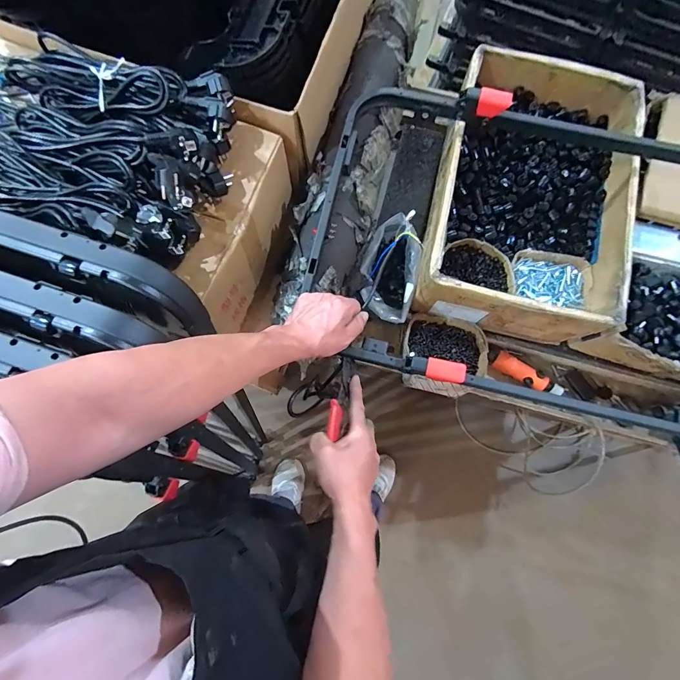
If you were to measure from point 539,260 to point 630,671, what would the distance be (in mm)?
1276

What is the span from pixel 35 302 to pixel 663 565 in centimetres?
192.7

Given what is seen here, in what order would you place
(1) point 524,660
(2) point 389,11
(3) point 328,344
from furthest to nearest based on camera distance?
(1) point 524,660
(2) point 389,11
(3) point 328,344

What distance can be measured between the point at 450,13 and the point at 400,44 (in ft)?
4.393

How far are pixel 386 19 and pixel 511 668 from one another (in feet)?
6.290

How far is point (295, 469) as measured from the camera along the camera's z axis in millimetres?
1318

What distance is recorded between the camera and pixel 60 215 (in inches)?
18.64

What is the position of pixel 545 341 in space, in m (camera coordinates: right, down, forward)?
(0.441, 0.003, 0.780)

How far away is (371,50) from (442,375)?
645 millimetres

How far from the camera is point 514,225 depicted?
31.06 inches

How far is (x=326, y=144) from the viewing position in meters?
0.695

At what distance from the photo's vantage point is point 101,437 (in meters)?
0.306

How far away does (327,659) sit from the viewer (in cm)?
35.3

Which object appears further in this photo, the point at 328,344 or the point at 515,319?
the point at 515,319

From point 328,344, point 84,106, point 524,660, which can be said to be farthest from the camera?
point 524,660

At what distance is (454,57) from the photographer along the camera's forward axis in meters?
1.370

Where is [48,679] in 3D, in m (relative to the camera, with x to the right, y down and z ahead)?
(-0.167, 0.195, 0.209)

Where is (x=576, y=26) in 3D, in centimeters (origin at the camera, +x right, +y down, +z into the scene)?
(76.8, -102.0, 118.1)

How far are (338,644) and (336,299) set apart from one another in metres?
0.398

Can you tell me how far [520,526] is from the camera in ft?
5.214

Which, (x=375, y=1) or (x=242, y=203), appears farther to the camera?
(x=375, y=1)

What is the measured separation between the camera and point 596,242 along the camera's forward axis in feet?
2.459

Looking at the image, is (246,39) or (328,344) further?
(246,39)
